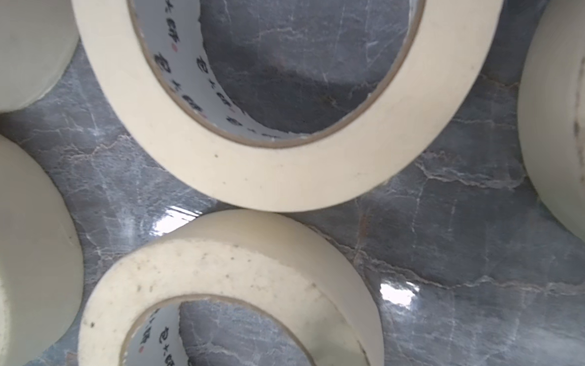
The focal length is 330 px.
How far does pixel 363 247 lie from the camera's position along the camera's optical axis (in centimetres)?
13.4

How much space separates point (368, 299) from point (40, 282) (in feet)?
0.47

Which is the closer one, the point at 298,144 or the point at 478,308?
the point at 298,144

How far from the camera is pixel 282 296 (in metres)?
0.10

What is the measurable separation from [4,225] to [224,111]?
4.05 inches

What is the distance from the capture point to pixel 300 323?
0.10 meters

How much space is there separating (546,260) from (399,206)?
0.190 ft

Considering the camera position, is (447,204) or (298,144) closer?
(298,144)

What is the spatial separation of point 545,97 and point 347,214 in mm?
73

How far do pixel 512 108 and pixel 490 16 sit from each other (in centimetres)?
4.4

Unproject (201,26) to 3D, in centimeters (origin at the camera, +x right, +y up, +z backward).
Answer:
(-3.4, 5.4, -13.6)

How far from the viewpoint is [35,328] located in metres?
0.15

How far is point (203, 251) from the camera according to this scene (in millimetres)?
105

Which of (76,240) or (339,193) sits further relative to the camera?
(76,240)

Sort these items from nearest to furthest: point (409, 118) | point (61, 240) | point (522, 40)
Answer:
point (409, 118) → point (522, 40) → point (61, 240)

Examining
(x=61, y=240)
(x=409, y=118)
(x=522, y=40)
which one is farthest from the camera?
(x=61, y=240)

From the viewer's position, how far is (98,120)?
0.15m

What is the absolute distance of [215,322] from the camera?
0.516ft

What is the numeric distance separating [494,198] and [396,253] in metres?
0.04

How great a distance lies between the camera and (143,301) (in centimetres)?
11.4

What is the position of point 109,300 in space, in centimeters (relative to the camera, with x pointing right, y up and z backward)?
(-6.3, -3.8, -11.8)

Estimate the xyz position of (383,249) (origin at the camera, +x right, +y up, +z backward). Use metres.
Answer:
(0.038, -0.025, -0.132)

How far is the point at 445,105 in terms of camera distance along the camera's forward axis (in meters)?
0.09
